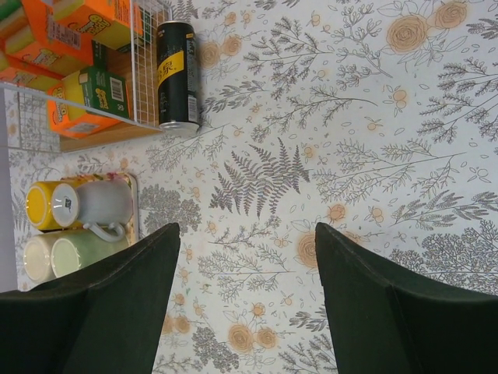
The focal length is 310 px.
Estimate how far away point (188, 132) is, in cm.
43.8
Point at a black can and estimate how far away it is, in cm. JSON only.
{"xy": [177, 65], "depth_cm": 41.1}
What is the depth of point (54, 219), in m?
0.50
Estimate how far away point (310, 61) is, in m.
0.38
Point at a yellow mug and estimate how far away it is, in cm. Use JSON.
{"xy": [39, 196], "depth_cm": 50.5}
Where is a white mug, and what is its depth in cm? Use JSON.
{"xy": [99, 202], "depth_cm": 47.5}
